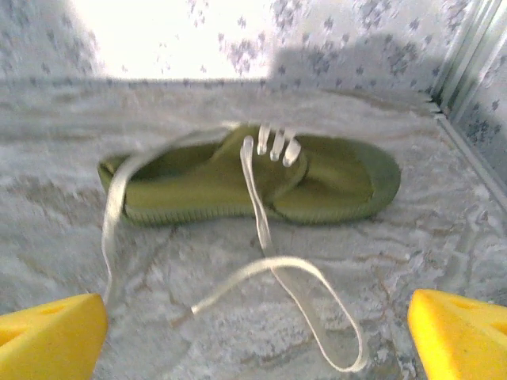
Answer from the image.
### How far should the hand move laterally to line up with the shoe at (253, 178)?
0.1 cm to the left, more or less.

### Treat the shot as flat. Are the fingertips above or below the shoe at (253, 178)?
In the shot, the fingertips are below the shoe at (253, 178).

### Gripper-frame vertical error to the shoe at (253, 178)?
It's 2.4 cm down in the gripper's frame.

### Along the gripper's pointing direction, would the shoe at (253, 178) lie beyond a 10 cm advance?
Yes

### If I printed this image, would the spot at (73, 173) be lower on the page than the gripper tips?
No.

